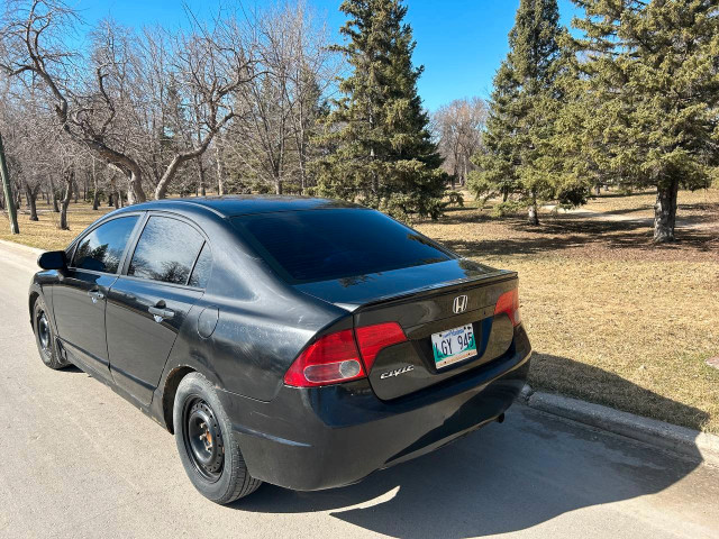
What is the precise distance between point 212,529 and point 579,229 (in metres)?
20.5

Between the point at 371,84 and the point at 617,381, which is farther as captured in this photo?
the point at 371,84

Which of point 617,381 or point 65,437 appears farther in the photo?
point 617,381

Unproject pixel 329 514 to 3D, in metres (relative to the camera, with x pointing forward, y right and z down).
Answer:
(2.71, -0.16, 1.36)

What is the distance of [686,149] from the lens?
12.4m

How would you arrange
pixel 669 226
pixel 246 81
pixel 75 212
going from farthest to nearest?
1. pixel 75 212
2. pixel 669 226
3. pixel 246 81

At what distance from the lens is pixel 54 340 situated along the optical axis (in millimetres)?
4719

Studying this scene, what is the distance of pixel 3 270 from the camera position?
11539mm

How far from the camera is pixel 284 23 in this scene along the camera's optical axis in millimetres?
13023

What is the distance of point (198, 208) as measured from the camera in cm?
320

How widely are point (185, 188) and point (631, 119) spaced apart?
19.9m

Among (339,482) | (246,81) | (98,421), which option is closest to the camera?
(339,482)

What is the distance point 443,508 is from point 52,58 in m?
14.3

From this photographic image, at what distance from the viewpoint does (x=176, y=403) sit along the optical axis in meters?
2.90

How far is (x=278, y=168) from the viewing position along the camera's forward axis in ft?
44.8

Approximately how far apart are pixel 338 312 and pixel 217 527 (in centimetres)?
139

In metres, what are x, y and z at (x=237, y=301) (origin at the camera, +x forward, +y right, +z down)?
(2.57, -0.64, 0.17)

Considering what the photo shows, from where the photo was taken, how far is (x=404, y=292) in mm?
2465

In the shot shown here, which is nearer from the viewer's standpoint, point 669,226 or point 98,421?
point 98,421

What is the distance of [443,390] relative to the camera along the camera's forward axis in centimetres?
254

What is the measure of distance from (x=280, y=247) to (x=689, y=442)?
2.97 m

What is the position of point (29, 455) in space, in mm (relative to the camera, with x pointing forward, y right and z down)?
(3346, -2254, 1271)

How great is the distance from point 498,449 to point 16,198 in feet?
185
